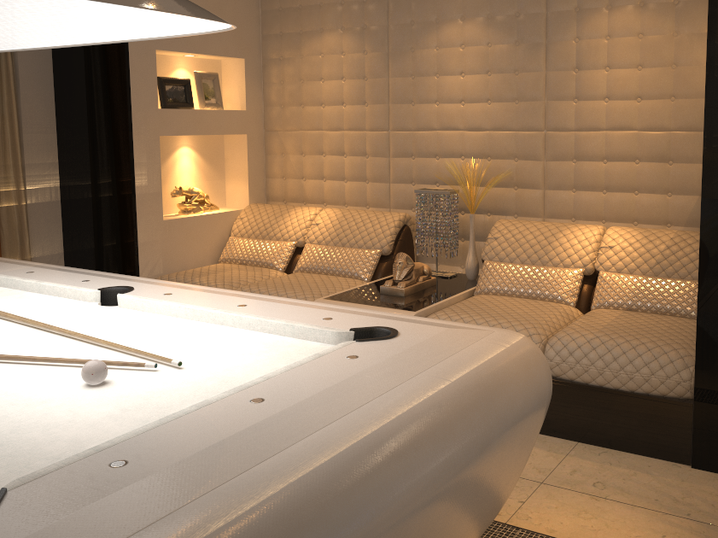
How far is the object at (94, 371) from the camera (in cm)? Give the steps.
Edge pixels: (81, 372), (107, 372)
Physical span ≈ 6.0 cm
Span in the image = 107 − 81 = 26 px
Focal length ≈ 760 px
Distance = focal length × physical span ÷ span in the image = 760 × 6.0 ÷ 26 = 175.4 cm
